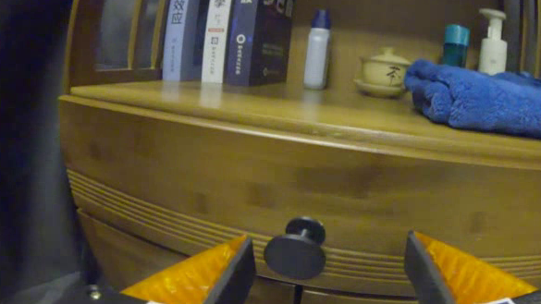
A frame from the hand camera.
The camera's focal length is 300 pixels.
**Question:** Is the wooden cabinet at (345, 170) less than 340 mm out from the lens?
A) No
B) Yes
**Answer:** B

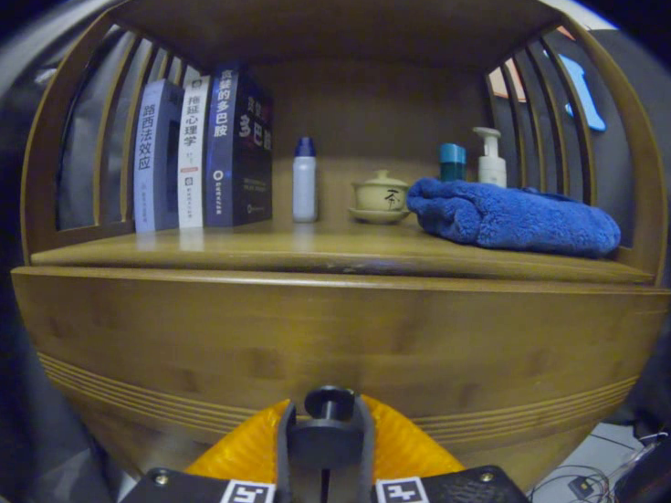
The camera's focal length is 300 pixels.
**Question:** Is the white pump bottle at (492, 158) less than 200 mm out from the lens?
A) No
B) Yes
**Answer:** A

